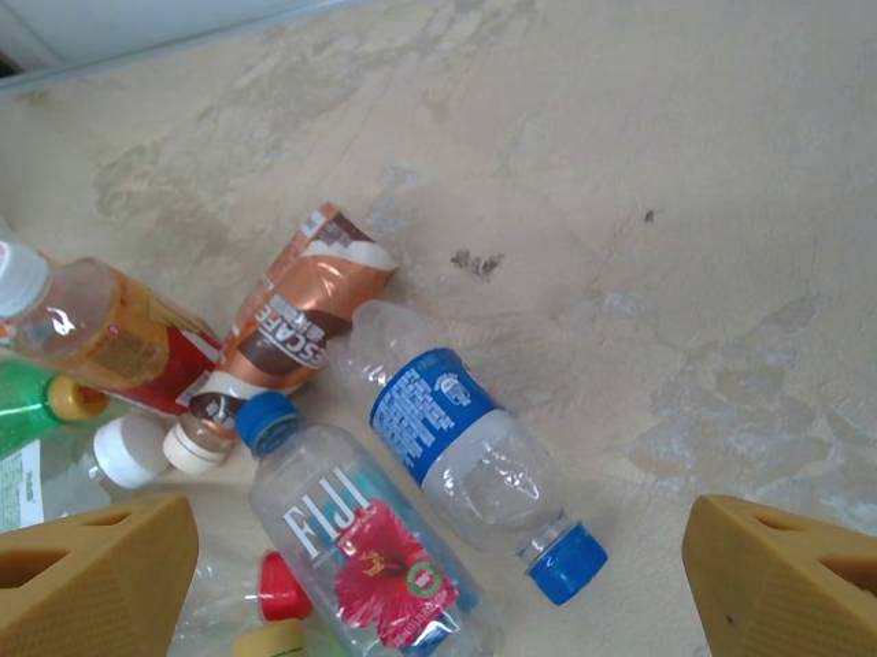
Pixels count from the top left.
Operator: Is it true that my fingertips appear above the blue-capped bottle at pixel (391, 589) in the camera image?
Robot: Yes.
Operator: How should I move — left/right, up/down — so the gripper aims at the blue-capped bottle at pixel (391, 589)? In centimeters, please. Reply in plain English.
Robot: Needs 1.8 centimetres to the left and 10.8 centimetres down to point at the blue-capped bottle at pixel (391, 589).
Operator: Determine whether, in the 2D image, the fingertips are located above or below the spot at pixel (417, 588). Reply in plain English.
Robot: The fingertips appear above the spot at pixel (417, 588) in the 2D image.
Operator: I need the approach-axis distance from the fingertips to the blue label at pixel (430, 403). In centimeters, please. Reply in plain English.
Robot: Still 12.4 centimetres.
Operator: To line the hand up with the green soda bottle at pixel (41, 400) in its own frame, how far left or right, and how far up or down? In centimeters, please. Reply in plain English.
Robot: In the tool frame, pointing the fingers straight at the green soda bottle at pixel (41, 400) calls for a shift of 23.5 centimetres to the left and 10.9 centimetres down.
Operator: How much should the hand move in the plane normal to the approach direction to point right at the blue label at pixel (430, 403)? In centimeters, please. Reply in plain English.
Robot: Aligning the claw with the blue label at pixel (430, 403) in the end effector's frame takes 0.4 centimetres to the left and 6.2 centimetres down.
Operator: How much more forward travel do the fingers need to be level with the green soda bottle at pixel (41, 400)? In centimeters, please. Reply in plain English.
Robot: 19.0 centimetres ahead.
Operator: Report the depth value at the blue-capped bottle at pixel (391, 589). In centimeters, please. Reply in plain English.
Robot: Depth: 20.3 centimetres.
